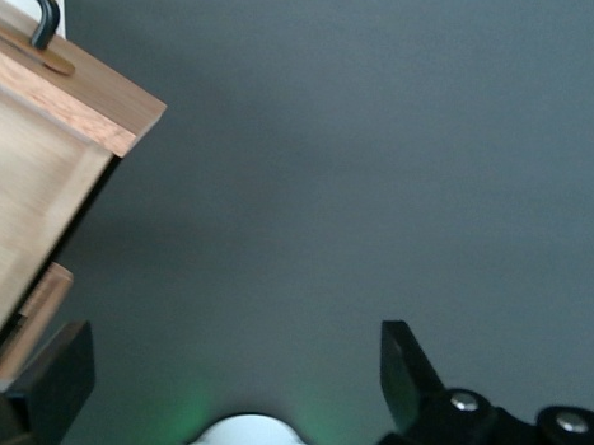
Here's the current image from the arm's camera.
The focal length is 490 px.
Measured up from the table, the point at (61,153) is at 23 centimetres.
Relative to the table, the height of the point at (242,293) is 0 centimetres.
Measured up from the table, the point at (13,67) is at 30 centimetres.
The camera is 56 centimetres above the table.
